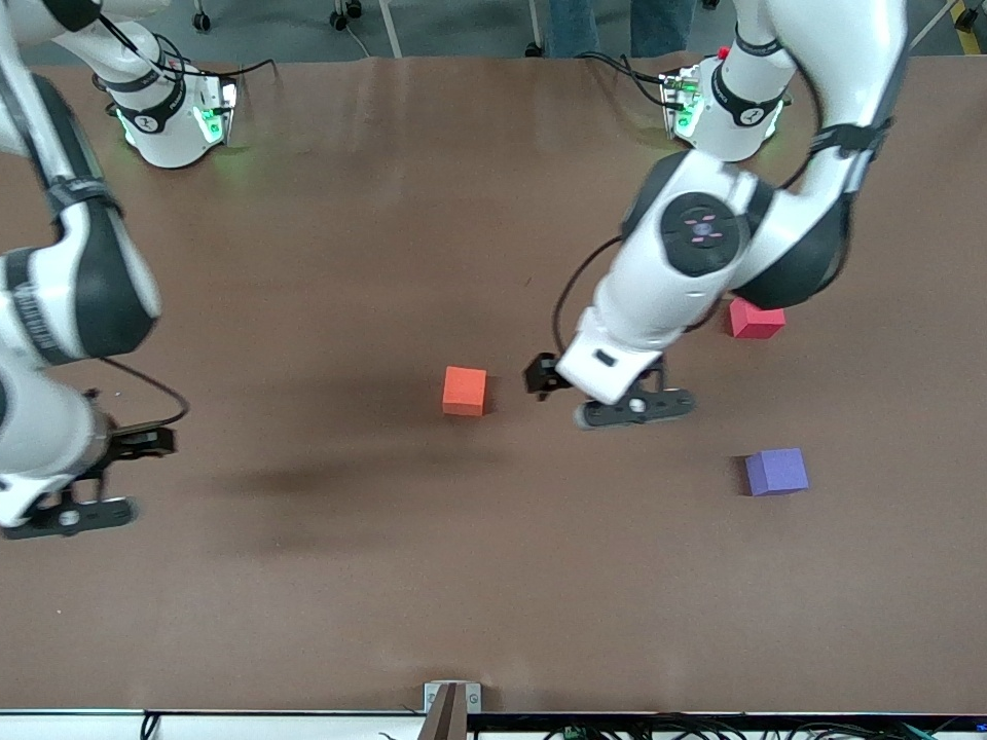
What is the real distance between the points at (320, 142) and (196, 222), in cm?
28.1
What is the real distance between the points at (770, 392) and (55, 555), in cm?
116.9
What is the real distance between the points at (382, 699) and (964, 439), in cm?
99.2
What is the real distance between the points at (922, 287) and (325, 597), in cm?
113.7
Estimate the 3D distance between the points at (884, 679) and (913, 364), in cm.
50.3
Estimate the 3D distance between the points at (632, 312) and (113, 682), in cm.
90.4
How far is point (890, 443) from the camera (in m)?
1.085
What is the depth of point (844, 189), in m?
0.581
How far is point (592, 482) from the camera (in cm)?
106.5
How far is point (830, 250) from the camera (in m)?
0.573
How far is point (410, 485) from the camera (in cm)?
108.0
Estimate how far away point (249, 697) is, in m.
0.967
